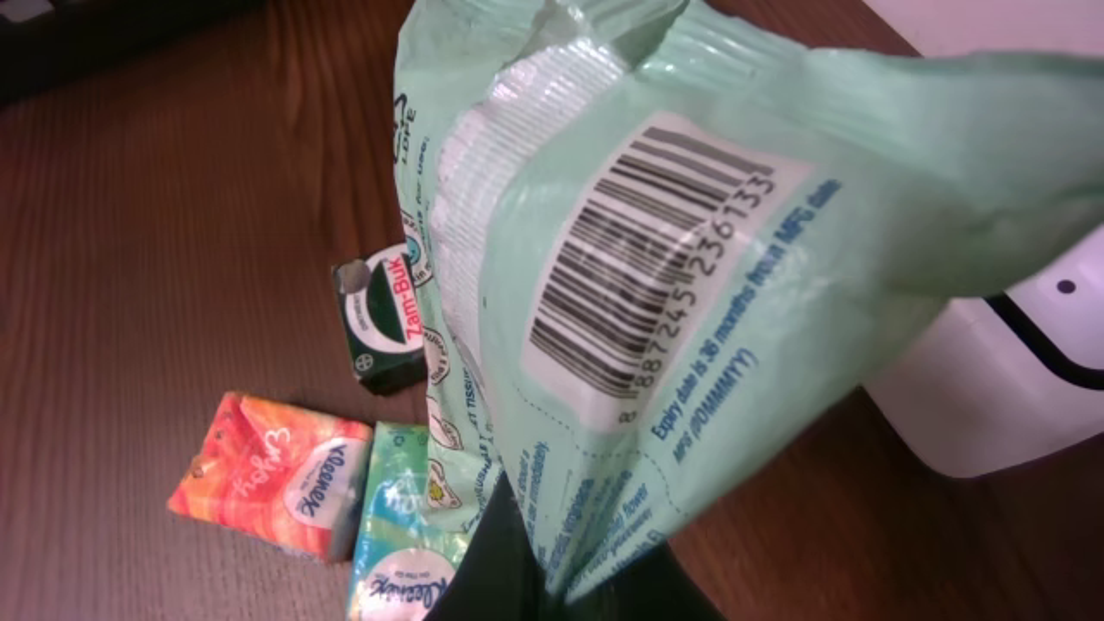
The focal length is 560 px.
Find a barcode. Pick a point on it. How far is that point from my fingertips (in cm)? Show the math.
Where the fingertips would meet: at (545, 513), depth: about 9.5 cm
Barcode: at (642, 244), depth: about 5.9 cm
Forward = object depth - fingertip depth = 5.9 - 9.5 = -3.6 cm
Right of the fingertips: about 1.0 cm
Down from the fingertips: about -4.2 cm
Total distance = sqrt(forward^2 + right^2 + down^2) = sqrt((-3.6)^2 + 1.0^2 + (-4.2)^2) = 5.6 cm
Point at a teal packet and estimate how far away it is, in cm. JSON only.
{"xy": [711, 199], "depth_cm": 5.8}
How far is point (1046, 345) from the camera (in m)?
0.176
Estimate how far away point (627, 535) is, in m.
0.067
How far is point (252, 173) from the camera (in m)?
0.336
